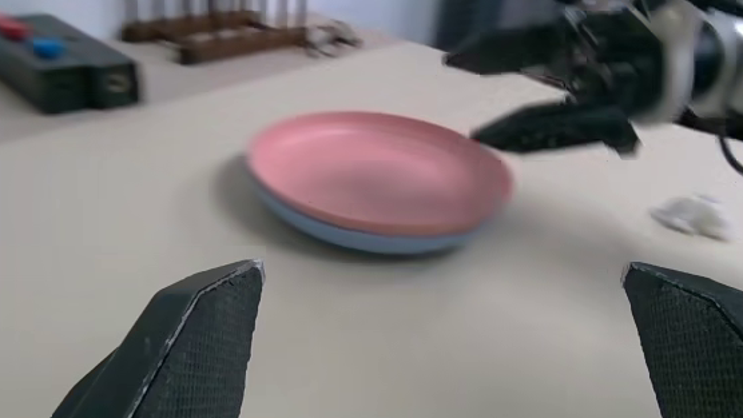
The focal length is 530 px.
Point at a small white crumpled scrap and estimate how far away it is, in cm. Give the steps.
Position in the image: (690, 215)
Opposite edges: (654, 207), (725, 220)
Span in the image = sqrt((725 - 654)**2 + (220 - 207)**2) = 72 px
Real span ~ 5.8 cm
Distance = focal length * real span / span in the image = 530 * 5.8 / 72 = 42.7 cm
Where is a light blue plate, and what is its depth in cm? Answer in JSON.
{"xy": [368, 242], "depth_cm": 30.7}
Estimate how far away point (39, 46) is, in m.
0.435
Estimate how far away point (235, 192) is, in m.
0.366
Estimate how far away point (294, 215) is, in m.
0.309
